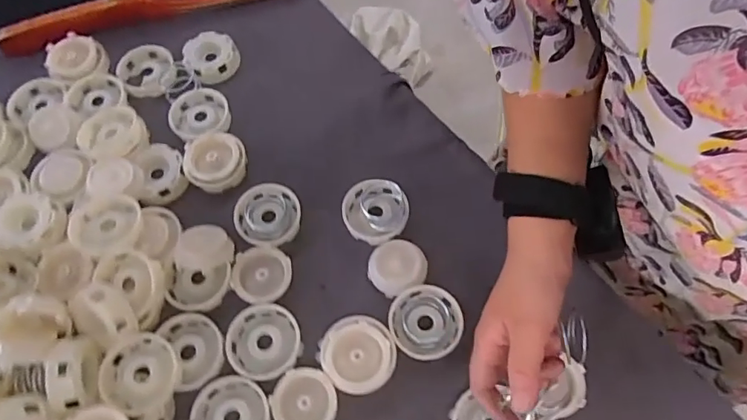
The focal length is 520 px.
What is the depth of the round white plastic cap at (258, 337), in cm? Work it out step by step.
Edges: (263, 303), (263, 381)
Real size ≈ 6.6 cm
Size in pixels = 381 - 303 = 78 px
Distance from the camera = focal length * real size / size in pixels = 520 * 6.6 / 78 = 44.0 cm
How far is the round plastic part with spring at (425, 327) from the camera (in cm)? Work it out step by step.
Edges: (425, 284), (425, 361)
Real size ≈ 6.7 cm
Size in pixels = 361 - 284 = 77 px
Distance from the camera = focal length * real size / size in pixels = 520 * 6.7 / 77 = 45.2 cm
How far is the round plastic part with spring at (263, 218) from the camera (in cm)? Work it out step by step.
Edges: (233, 214), (301, 214)
Real size ≈ 6.4 cm
Size in pixels = 301 - 233 = 68 px
Distance from the camera = focal length * real size / size in pixels = 520 * 6.4 / 68 = 48.9 cm
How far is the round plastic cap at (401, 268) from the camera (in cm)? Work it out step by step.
Edges: (369, 279), (423, 253)
Real size ≈ 5.6 cm
Size in pixels = sqrt((423 - 369)^2 + (279 - 253)^2) = 60 px
Distance from the camera = focal length * real size / size in pixels = 520 * 5.6 / 60 = 48.5 cm
